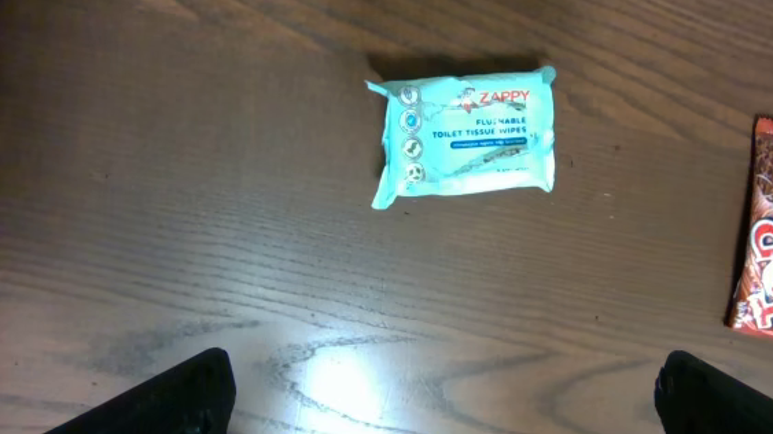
For the fingertips to be even with the blue wipes pack seen at (468, 140), the arm must advance 7.8in.
To reach the blue wipes pack seen at (468, 140), the hand has to go right.
